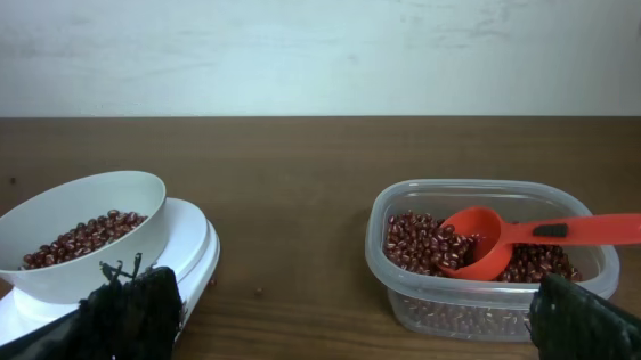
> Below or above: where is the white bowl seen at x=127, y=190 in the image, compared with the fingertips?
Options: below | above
above
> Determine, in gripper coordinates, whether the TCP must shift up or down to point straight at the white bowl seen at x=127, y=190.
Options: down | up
down
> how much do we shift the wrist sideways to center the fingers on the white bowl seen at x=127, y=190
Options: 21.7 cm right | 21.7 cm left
21.7 cm left
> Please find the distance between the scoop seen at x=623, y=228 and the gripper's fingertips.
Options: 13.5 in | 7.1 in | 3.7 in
7.1 in
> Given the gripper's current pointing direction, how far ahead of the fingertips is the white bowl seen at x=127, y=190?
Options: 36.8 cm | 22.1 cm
22.1 cm
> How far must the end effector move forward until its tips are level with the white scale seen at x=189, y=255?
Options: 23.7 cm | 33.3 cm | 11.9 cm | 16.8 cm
16.8 cm
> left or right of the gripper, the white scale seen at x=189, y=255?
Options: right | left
left
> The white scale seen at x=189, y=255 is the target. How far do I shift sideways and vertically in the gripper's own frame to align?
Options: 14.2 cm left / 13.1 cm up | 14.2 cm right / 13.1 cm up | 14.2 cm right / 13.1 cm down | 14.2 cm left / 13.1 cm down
14.2 cm left / 13.1 cm down
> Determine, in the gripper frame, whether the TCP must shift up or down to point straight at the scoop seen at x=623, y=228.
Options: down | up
down
